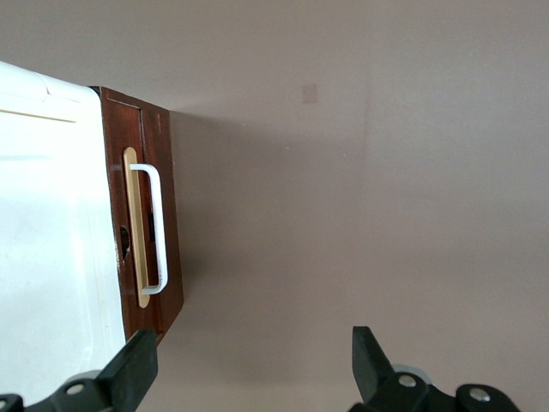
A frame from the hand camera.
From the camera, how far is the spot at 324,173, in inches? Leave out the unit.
21.7
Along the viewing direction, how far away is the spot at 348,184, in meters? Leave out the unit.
0.554
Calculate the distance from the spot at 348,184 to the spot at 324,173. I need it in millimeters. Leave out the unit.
44
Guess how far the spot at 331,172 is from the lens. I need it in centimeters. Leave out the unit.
55.1
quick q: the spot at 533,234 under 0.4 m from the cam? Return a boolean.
False
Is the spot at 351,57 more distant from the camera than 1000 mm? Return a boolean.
False
